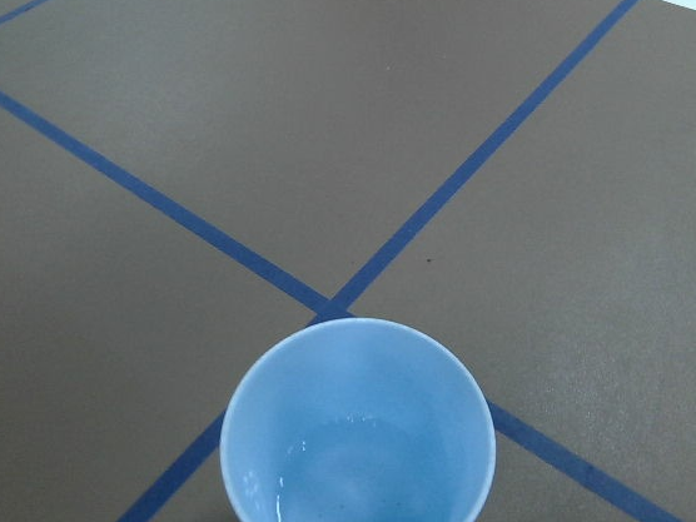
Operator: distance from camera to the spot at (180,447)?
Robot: roughly 24.7 centimeters
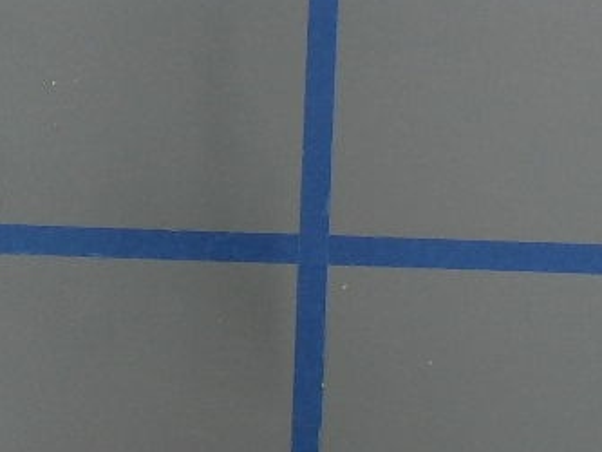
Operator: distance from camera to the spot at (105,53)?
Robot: roughly 29.4 centimeters
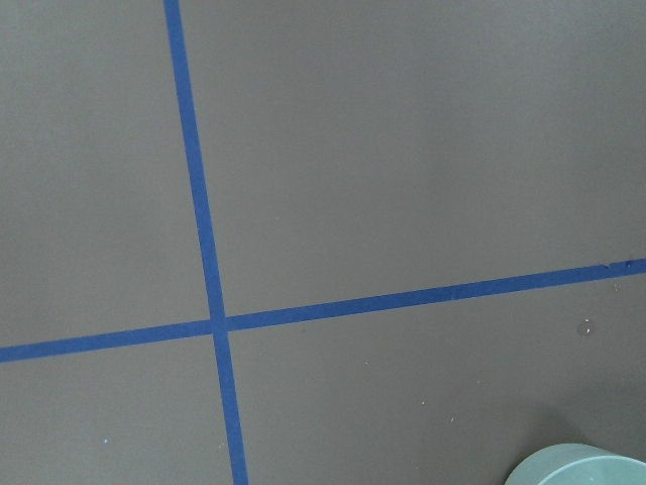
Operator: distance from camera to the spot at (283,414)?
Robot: roughly 31.9 centimeters
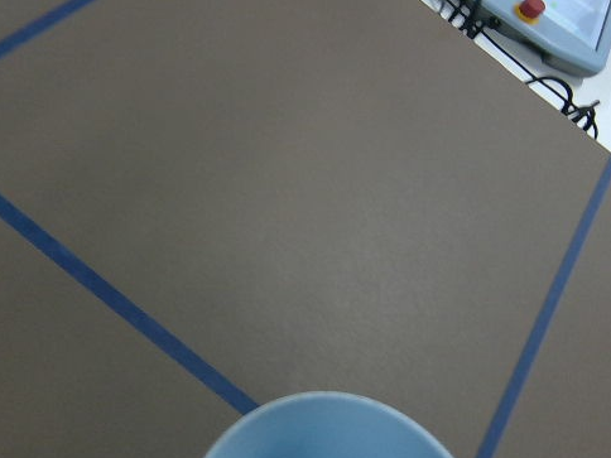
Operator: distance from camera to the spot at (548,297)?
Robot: roughly 43.6 centimeters
